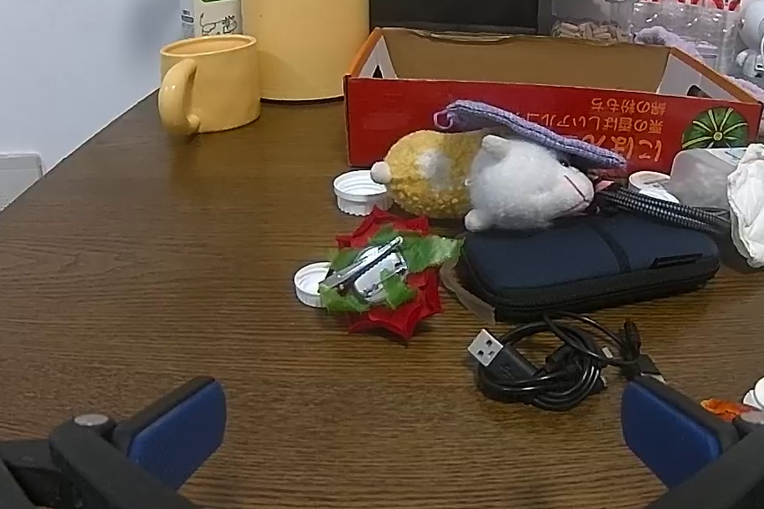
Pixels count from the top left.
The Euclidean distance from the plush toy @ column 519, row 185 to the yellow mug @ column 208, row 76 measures fourteen inches.
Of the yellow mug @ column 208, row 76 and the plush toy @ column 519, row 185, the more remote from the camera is the yellow mug.
